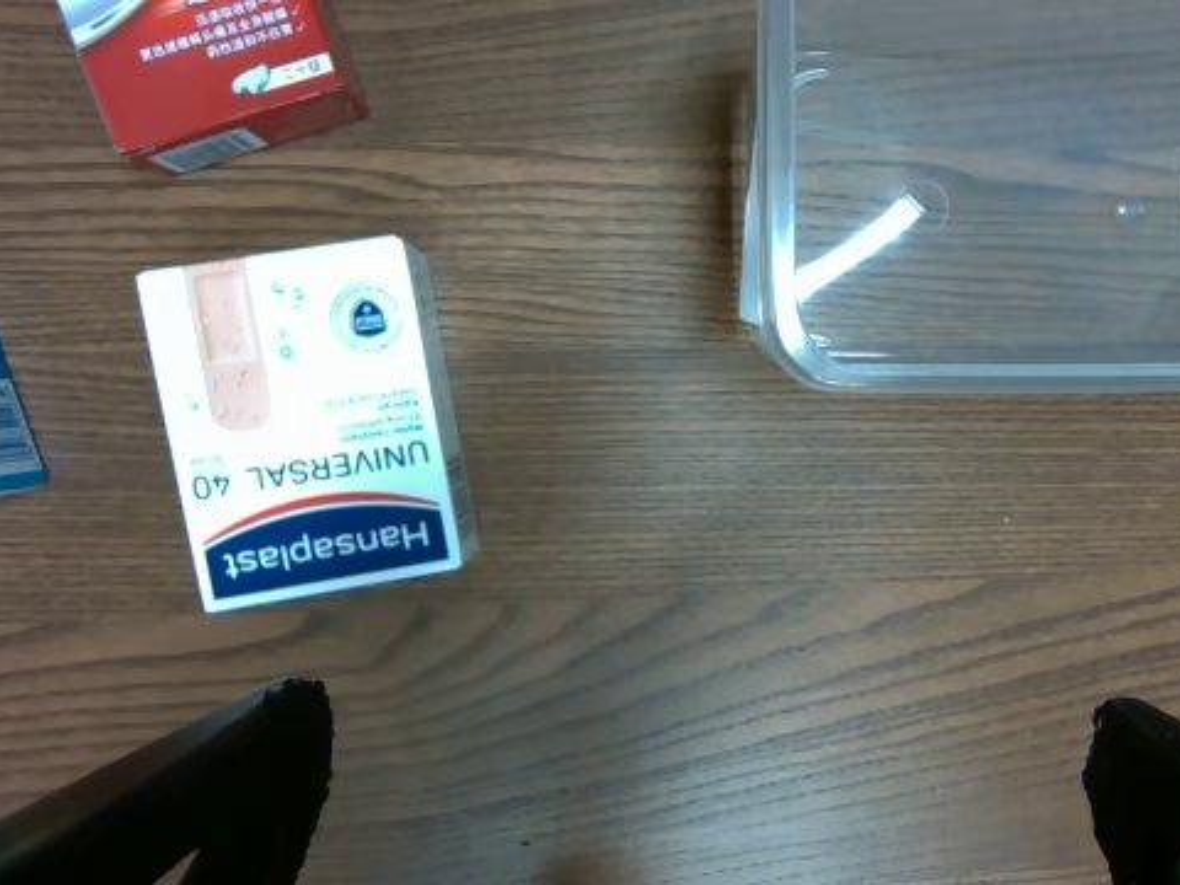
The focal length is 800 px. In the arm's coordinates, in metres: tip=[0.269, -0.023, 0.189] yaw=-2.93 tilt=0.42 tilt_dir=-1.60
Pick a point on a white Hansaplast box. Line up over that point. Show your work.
White Hansaplast box: pixel (291, 333)
Where the gripper would land: (643, 510)
Gap right in the image: about -0.110 m
Gap up in the image: about 0.059 m
Image right, in the arm's axes = (cos(yaw), sin(yaw)) = (cos(-2.93), sin(-2.93)) = (-0.978, -0.210)
Image up, in the arm's axes = (-sin(yaw), cos(yaw)) = (0.210, -0.978)
Move = gap right * image right + gap up * image up = -0.110 * (-0.978, -0.210) + 0.059 * (0.210, -0.978) = (0.120, -0.035) m
Goal = tip + move = (0.269, -0.023) + (0.120, -0.035) = (0.389, -0.058) m
Distance to move = sqrt(0.120^2 + (-0.035)^2) = 0.125 m
Lined up before moving (within 0.02 m)? 0.125 >= 0.02, so no
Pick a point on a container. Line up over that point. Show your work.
Container: pixel (1114, 195)
Where the gripper would land: (643, 510)
Gap right in the image: about 0.179 m
Gap up in the image: about 0.122 m
Image right, in the arm's axes = (cos(yaw), sin(yaw)) = (cos(-2.93), sin(-2.93)) = (-0.978, -0.210)
Image up, in the arm's axes = (-sin(yaw), cos(yaw)) = (0.210, -0.978)
Move = gap right * image right + gap up * image up = 0.179 * (-0.978, -0.210) + 0.122 * (0.210, -0.978) = (-0.149, -0.157) m
Goal = tip + move = (0.269, -0.023) + (-0.149, -0.157) = (0.120, -0.180) m
Distance to move = sqrt((-0.149)^2 + (-0.157)^2) = 0.216 m
Lined up before moving (within 0.02 m)? 0.216 >= 0.02, so no
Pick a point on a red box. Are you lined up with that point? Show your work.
Red box: pixel (220, 77)
Where the gripper would land: (643, 510)
Gap right in the image: about -0.133 m
Gap up in the image: about 0.138 m
Image right, in the arm's axes = (cos(yaw), sin(yaw)) = (cos(-2.93), sin(-2.93)) = (-0.978, -0.210)
Image up, in the arm's axes = (-sin(yaw), cos(yaw)) = (0.210, -0.978)
Move = gap right * image right + gap up * image up = -0.133 * (-0.978, -0.210) + 0.138 * (0.210, -0.978) = (0.159, -0.107) m
Goal = tip + move = (0.269, -0.023) + (0.159, -0.107) = (0.428, -0.130) m
Distance to move = sqrt(0.159^2 + (-0.107)^2) = 0.192 m
Lined up (within 0.02 m)? 0.192 >= 0.02, so no
